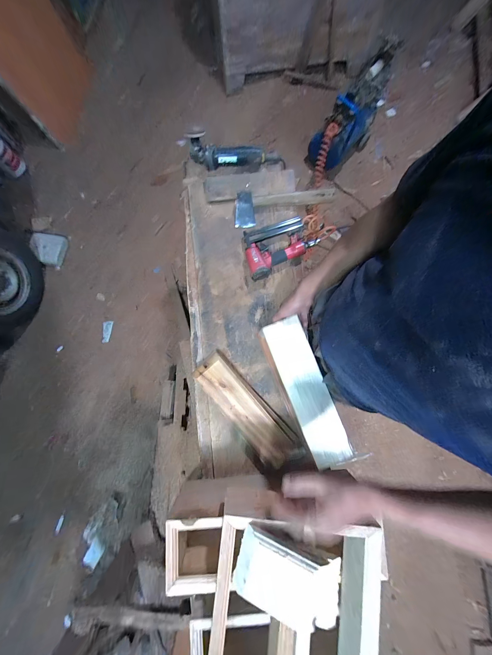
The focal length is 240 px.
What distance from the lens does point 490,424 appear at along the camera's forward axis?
17.9 cm

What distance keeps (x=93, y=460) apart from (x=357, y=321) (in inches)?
74.74

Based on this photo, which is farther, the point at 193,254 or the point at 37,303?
the point at 37,303

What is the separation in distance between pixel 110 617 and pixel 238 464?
73.8 cm

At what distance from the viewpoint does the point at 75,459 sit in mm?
1564

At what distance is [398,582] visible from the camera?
1.383 meters

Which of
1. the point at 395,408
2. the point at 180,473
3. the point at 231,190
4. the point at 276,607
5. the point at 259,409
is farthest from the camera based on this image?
the point at 180,473

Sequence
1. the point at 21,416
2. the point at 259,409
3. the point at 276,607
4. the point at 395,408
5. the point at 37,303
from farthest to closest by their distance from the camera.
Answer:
the point at 37,303, the point at 21,416, the point at 259,409, the point at 276,607, the point at 395,408

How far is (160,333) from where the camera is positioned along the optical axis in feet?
5.676

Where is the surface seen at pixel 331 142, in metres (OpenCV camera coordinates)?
(0.528, -1.139, 1.456)

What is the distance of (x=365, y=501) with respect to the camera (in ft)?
1.176

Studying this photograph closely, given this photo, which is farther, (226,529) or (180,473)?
(180,473)

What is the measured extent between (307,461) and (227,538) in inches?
15.25

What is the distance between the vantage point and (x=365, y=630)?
17.50 inches

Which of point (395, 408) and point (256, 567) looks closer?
point (395, 408)

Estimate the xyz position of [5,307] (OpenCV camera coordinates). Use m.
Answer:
(-1.534, -0.128, 1.511)

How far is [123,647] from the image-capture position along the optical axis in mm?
1262

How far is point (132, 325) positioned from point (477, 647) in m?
2.676

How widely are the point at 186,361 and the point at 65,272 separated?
4.459 feet

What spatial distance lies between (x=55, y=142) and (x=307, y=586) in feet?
9.834

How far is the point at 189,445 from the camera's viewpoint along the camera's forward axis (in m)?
1.155

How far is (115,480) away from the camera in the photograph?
153.6 centimetres

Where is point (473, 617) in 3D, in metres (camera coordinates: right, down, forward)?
(1.219, 1.555, 1.269)
